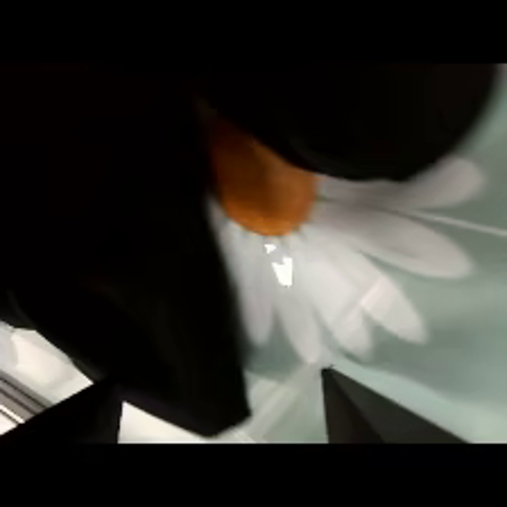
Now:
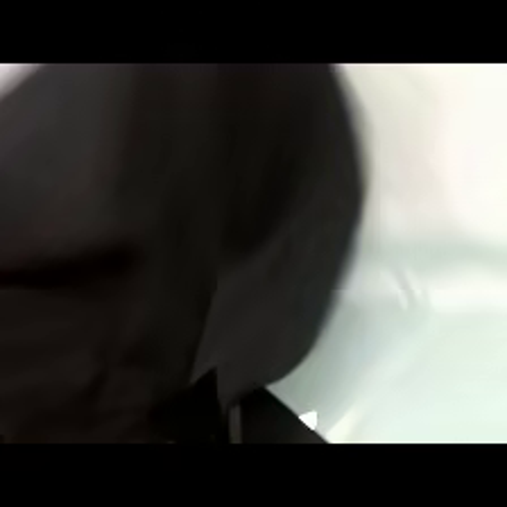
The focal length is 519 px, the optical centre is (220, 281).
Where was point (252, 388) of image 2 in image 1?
on the gripper
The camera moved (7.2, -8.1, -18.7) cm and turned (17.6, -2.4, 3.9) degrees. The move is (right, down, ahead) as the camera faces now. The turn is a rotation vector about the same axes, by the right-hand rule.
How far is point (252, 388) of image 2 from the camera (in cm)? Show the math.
Match in image 1: it moves with the camera, so can't triangulate
Depth by eye ≈ 17.5 cm
